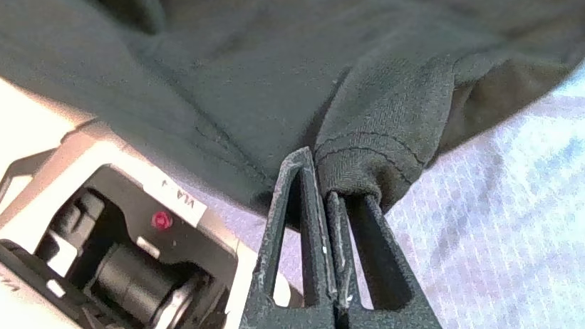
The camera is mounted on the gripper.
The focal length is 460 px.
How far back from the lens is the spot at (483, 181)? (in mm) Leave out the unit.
272
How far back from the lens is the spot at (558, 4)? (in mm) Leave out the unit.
247
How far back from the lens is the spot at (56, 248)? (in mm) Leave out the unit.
775
